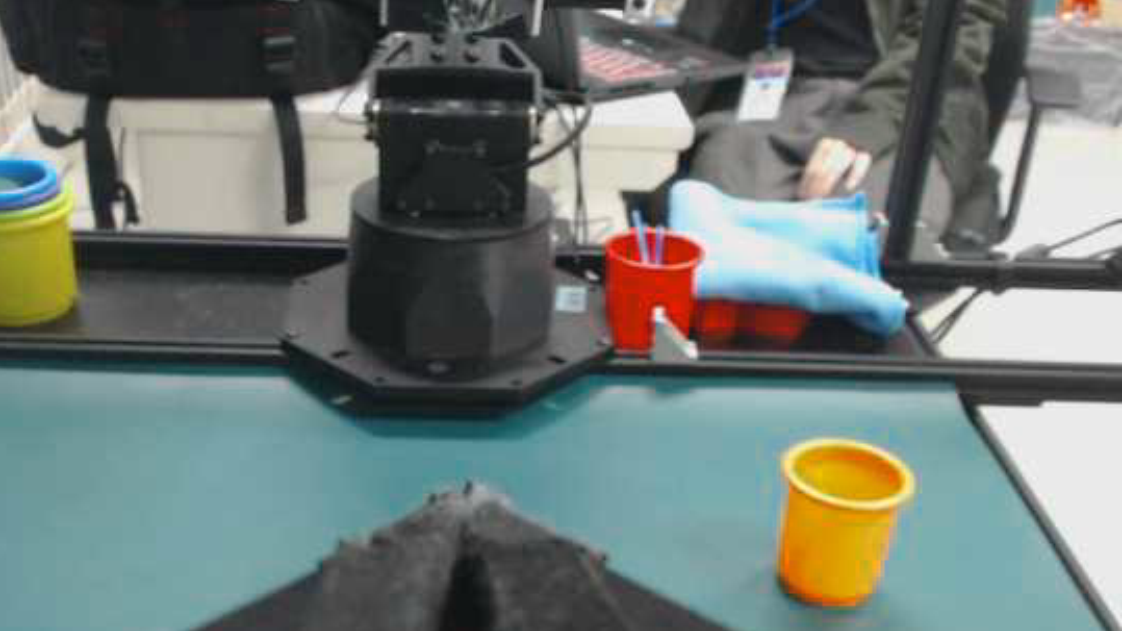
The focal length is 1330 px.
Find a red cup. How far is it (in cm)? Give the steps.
Pixel: (654, 288)
Edges: (606, 291), (694, 291)
Size in pixels = 694 - 606 = 88 px
Actual size: about 5.4 cm
Distance = focal length * actual size / size in pixels = 1330 * 5.4 / 88 = 81.6 cm
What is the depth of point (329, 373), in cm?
77.1
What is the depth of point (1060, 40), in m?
2.845
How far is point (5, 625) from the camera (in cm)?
60.2
